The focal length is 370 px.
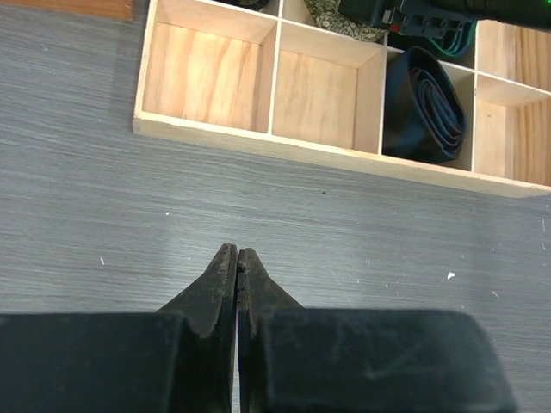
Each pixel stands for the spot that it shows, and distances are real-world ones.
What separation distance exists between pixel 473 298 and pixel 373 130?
23.0cm

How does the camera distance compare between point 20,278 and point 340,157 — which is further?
point 340,157

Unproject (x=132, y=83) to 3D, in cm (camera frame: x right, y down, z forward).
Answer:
(-13.2, -11.3, 33.0)

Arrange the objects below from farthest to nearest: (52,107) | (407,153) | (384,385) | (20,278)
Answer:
1. (407,153)
2. (52,107)
3. (20,278)
4. (384,385)

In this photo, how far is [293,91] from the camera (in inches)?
14.97

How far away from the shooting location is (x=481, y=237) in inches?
17.61

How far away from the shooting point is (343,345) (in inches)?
1.29

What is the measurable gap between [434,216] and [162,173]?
0.30m

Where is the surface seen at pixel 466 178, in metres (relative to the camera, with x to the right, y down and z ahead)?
(0.194, -0.029, 0.398)

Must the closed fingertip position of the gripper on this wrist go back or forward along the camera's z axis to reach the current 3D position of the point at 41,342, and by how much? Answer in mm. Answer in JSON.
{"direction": "back", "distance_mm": 118}

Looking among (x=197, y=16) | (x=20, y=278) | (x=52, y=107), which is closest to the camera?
(x=20, y=278)

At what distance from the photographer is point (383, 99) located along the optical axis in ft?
1.19

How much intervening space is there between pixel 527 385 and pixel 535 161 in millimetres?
256

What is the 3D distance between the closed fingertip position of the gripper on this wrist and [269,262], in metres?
0.21

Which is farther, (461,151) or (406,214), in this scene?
(406,214)

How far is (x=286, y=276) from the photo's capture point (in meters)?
0.36

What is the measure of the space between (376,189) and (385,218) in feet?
0.10

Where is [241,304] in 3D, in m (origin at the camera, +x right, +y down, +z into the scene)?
(-0.008, 0.023, 0.086)

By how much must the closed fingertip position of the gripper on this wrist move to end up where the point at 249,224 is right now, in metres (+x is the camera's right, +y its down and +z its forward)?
(-0.010, -0.001, 0.207)

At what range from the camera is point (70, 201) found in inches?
11.92

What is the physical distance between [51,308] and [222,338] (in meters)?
0.29

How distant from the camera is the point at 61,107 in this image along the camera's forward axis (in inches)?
12.09

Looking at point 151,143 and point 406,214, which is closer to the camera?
point 151,143

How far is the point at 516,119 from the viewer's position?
1.521 ft

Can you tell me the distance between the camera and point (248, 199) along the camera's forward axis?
357mm

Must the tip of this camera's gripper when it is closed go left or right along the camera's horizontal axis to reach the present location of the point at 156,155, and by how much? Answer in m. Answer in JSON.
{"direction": "left", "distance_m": 0.093}

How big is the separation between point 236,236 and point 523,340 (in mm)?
362
